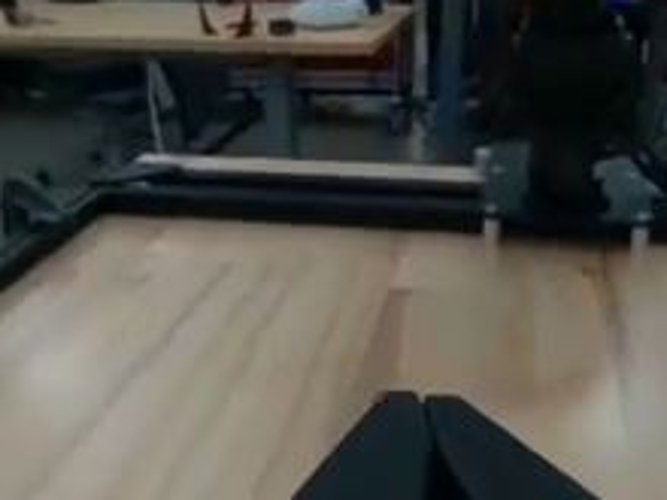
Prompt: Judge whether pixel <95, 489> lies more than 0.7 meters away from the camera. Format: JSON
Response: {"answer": false}

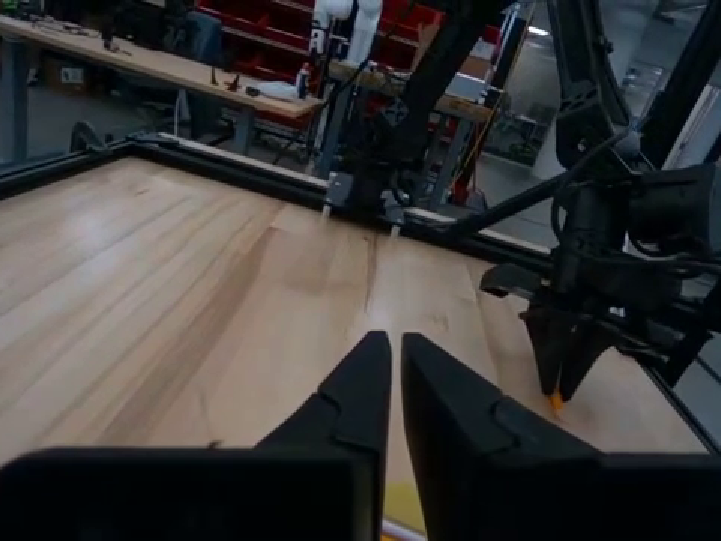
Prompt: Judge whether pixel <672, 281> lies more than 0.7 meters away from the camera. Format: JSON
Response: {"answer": false}

